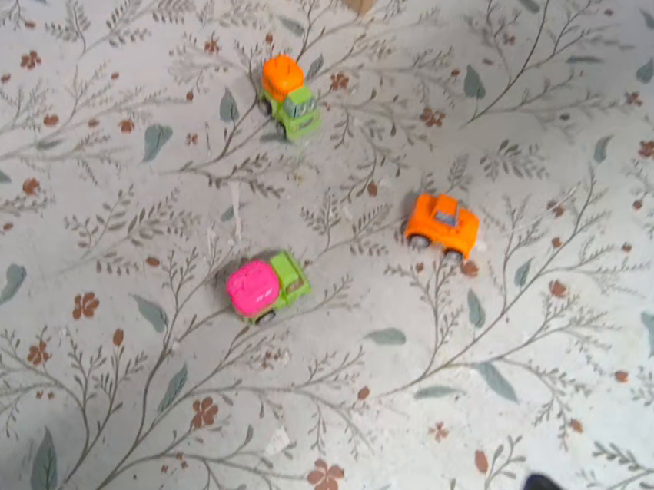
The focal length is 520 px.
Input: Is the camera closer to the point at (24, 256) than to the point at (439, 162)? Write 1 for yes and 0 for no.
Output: 1
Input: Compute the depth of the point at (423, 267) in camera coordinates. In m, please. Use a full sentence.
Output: The range from the camera to the point at (423, 267) is 0.352 m.
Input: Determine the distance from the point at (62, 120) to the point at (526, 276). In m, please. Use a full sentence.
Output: The straight-line distance between the point at (62, 120) and the point at (526, 276) is 0.339 m.
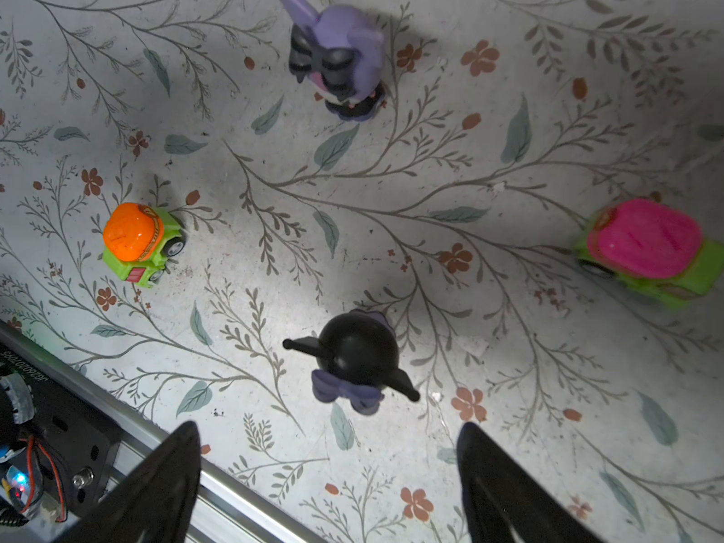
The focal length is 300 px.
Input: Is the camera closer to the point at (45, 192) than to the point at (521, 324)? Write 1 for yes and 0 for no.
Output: 0
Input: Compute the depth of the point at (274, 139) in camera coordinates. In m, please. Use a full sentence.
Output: The range from the camera to the point at (274, 139) is 0.176 m.
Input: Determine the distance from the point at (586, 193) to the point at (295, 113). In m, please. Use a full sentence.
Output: The straight-line distance between the point at (586, 193) and the point at (295, 113) is 0.157 m.
